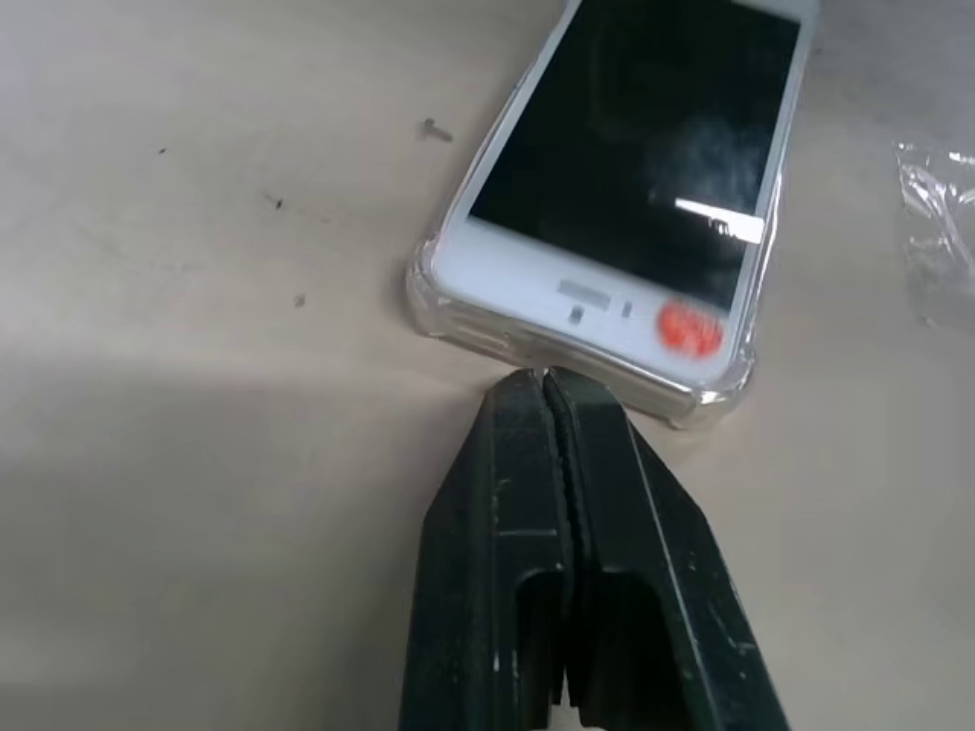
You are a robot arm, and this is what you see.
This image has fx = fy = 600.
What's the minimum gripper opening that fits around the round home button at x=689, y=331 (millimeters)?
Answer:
11 mm
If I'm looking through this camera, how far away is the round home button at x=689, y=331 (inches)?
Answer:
4.0 in
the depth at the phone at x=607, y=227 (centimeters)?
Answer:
10.9 cm
